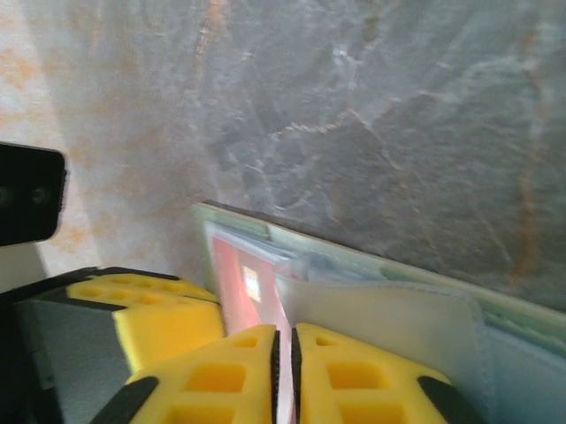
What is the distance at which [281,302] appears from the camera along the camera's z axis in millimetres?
97

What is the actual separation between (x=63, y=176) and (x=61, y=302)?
2.78 inches

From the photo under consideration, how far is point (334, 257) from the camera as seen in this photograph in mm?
86

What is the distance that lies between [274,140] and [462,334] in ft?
0.211

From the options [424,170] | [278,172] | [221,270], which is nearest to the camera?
[424,170]

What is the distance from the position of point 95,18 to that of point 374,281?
22.6 centimetres

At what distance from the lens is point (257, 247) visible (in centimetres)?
10.8

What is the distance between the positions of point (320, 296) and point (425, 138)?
0.046 m

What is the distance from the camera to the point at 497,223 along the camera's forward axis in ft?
0.180

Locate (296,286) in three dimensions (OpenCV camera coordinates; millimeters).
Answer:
(3, 21, 91)

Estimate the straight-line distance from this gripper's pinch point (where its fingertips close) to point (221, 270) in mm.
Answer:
51

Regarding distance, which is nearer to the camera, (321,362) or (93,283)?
(321,362)

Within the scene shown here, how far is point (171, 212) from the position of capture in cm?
18.9

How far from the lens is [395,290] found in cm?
7.1

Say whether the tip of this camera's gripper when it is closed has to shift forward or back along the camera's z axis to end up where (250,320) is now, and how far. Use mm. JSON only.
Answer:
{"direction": "forward", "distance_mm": 29}

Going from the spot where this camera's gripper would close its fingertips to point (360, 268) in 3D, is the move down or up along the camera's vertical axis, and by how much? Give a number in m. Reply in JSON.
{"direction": "up", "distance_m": 0.022}

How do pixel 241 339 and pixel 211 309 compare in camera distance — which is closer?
pixel 241 339

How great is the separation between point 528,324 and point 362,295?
31mm

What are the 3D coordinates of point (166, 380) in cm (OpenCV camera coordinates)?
(-2.2, 3.1, 6.2)

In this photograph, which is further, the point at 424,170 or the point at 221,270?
the point at 221,270

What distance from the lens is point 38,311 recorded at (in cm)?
12.4

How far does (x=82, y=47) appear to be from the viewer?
253 mm

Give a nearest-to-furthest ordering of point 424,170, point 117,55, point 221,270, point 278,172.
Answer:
point 424,170
point 278,172
point 221,270
point 117,55

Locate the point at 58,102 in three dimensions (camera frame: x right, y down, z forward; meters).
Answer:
(-0.300, -0.140, 0.450)

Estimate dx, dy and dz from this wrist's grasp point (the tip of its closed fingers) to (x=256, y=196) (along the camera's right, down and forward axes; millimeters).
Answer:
(-10, -39, 18)

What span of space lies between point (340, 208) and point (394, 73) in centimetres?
3.2

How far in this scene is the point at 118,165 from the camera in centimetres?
26.6
